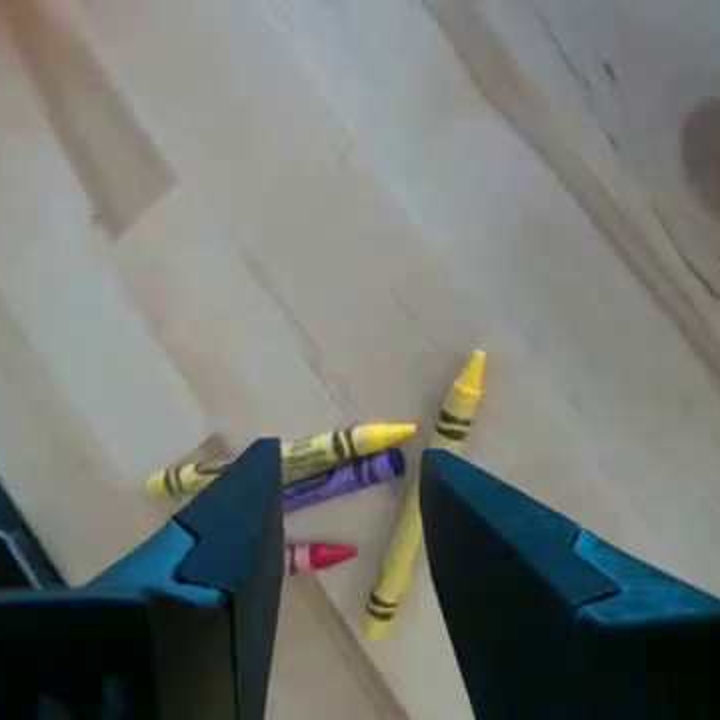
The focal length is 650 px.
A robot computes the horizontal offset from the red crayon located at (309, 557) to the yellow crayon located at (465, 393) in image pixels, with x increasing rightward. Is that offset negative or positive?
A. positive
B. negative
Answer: A.
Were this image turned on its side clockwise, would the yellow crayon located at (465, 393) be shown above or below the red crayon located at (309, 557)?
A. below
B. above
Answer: A.
